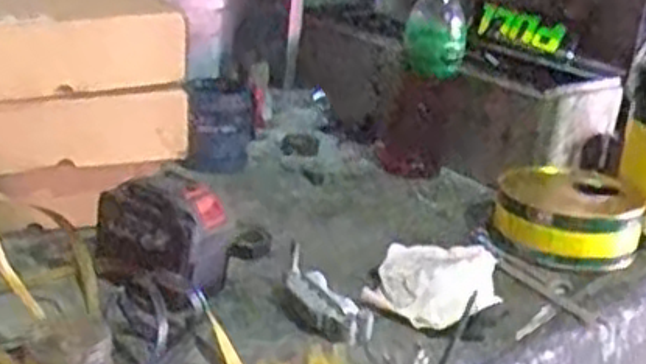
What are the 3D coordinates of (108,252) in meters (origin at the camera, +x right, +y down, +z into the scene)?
(-0.200, 0.066, 0.905)

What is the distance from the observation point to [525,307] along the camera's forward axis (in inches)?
38.26

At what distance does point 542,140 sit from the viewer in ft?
4.084

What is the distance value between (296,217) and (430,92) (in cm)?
31.0

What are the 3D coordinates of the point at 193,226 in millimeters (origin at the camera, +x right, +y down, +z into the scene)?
(-118, 40, 889)

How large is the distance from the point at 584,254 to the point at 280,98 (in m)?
0.524

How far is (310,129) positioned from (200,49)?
0.195m

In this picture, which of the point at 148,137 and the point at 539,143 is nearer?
the point at 148,137

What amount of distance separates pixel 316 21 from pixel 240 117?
42.7 centimetres

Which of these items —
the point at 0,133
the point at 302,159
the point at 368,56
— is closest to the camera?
the point at 0,133

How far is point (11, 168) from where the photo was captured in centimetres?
100.3

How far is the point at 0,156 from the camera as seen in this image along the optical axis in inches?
39.10

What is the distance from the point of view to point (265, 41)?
5.180 ft

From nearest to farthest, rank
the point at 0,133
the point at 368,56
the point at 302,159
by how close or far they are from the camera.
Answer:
the point at 0,133 < the point at 302,159 < the point at 368,56

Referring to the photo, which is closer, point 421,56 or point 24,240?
point 24,240

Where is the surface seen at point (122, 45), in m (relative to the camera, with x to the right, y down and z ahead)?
(-0.200, -0.136, 0.976)

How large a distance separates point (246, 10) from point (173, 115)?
0.509 meters

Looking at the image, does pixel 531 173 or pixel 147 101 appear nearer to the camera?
pixel 147 101

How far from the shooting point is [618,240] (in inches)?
43.00

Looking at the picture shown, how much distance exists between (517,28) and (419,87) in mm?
276

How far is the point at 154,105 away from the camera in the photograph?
1037 millimetres

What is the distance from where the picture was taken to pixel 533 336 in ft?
3.070

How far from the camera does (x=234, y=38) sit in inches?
60.32
